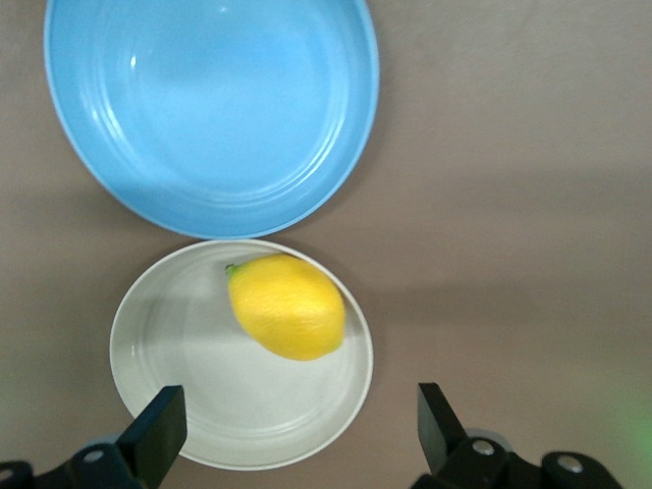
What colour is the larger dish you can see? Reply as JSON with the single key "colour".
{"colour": "blue"}
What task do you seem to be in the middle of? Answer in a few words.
Moving a lemon between dishes
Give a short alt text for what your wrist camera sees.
Lemon on a white dish beside a blue plate
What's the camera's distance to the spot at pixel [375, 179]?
Looks like 28.0 cm.
